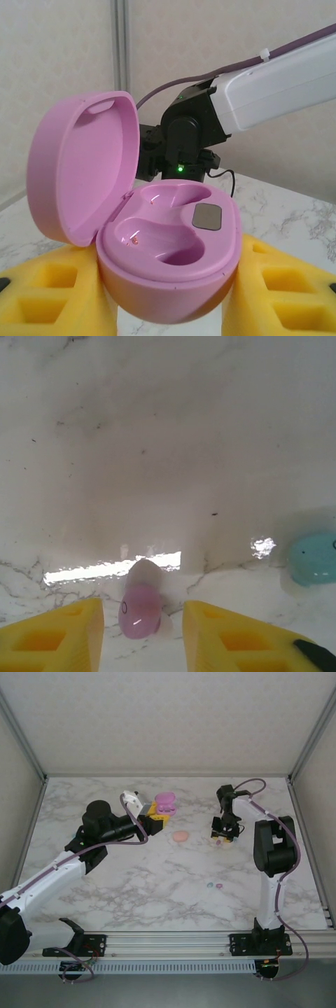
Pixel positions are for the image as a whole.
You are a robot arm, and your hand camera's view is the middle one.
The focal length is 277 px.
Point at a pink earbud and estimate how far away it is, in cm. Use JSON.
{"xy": [141, 612], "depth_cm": 9.8}
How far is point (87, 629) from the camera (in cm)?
7.2
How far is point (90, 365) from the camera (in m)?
0.08
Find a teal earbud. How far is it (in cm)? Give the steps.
Position in the image: (325, 557)
Endpoints: (322, 532), (330, 583)
Size in pixels = sqrt((330 - 322)**2 + (583 - 532)**2) = 52 px
Actual size ~ 1.5 cm
Distance from the camera = focal length * actual size / size in pixels = 277 * 1.5 / 52 = 8.0 cm
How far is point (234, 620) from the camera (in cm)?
7.4
